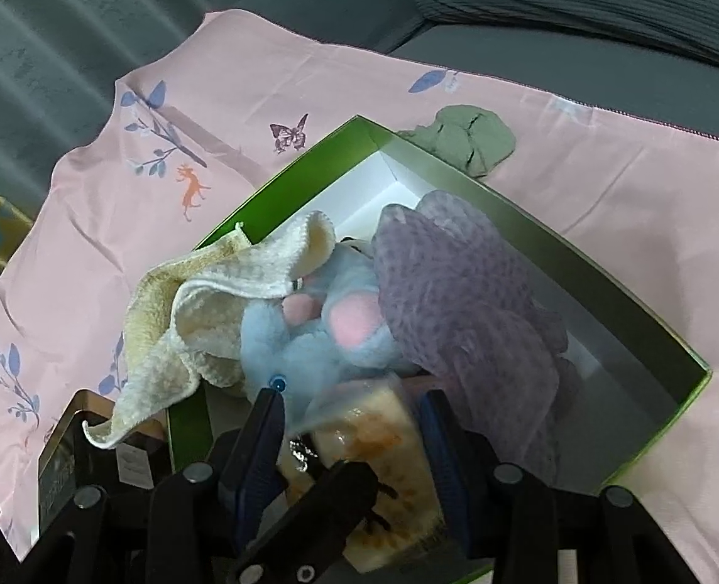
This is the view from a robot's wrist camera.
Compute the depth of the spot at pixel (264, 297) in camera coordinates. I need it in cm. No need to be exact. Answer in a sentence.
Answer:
The estimated depth of the spot at pixel (264, 297) from the camera is 15 centimetres.
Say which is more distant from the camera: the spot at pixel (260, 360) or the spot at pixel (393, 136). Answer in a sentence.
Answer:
From the camera's viewpoint, the farther of the spot at pixel (260, 360) and the spot at pixel (393, 136) is the spot at pixel (393, 136).
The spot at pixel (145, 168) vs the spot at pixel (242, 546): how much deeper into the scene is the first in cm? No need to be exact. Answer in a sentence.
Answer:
The spot at pixel (145, 168) sits deeper in the scene than the spot at pixel (242, 546), by 42 centimetres.
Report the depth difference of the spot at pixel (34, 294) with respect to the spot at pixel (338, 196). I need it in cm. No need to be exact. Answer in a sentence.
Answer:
Relative to the spot at pixel (338, 196), the spot at pixel (34, 294) is further back by 20 centimetres.
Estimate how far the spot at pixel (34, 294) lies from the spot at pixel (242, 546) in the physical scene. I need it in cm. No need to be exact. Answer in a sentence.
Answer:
The Euclidean distance from the spot at pixel (242, 546) to the spot at pixel (34, 294) measures 70 centimetres.
